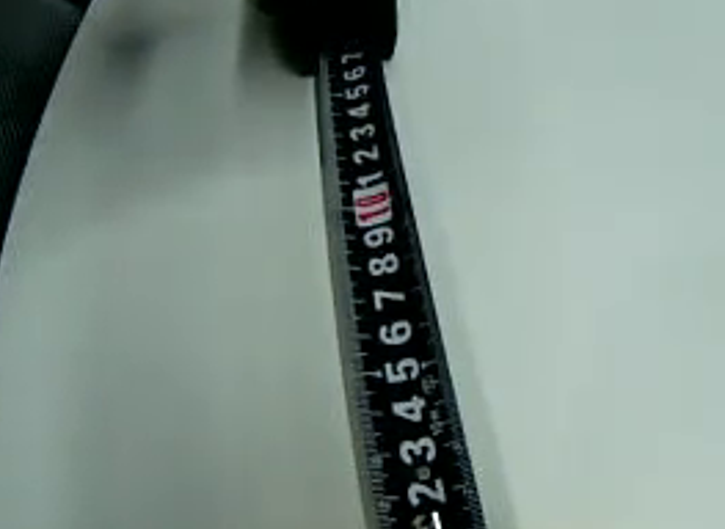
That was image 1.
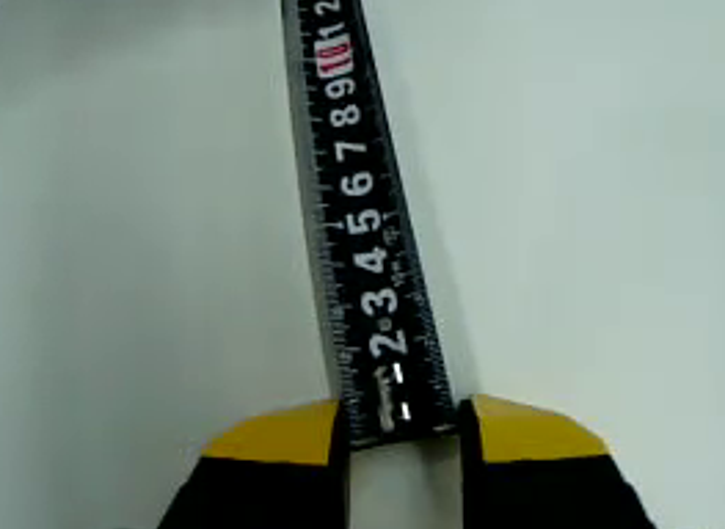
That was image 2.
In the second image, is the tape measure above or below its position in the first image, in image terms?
above

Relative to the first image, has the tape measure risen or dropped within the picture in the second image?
risen

